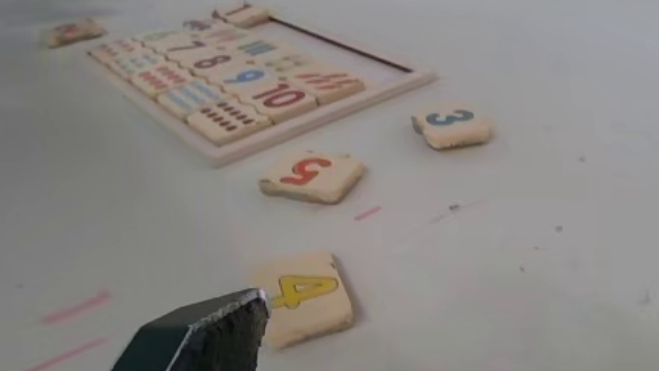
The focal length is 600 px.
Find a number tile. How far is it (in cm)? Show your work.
Position in the image: (448, 126)
Edges: (416, 132), (486, 119)
Apparent span = √((486 - 416)² + (132 - 119)²) = 71 px
Real span ≈ 3.0 cm
Distance from the camera = focal length × real span / apparent span = 600 × 3.0 / 71 = 25.4 cm
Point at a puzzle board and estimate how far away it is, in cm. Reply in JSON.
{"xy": [284, 77], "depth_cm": 31.1}
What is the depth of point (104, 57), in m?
0.360
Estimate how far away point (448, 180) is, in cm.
23.1
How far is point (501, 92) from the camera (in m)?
0.288
